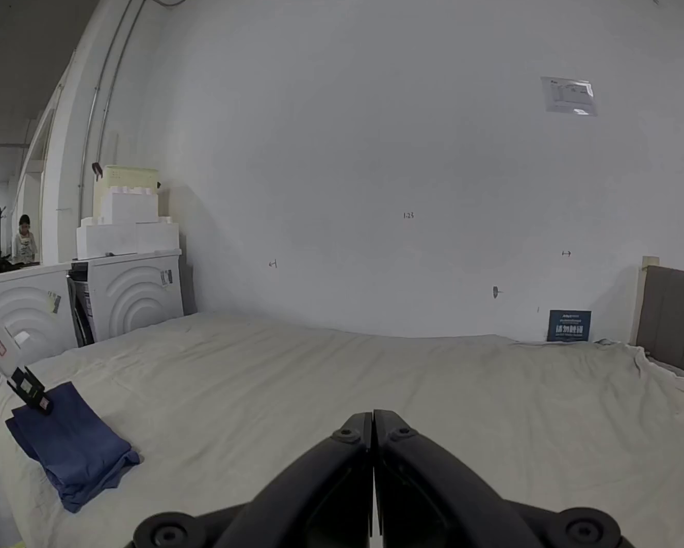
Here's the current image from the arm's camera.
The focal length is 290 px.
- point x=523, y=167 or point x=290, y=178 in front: Point x=523, y=167.
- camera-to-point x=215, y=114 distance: 1.5 metres.
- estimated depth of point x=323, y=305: 1.3 metres.
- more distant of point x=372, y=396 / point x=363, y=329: Point x=363, y=329.
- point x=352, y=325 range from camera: 1.2 metres.
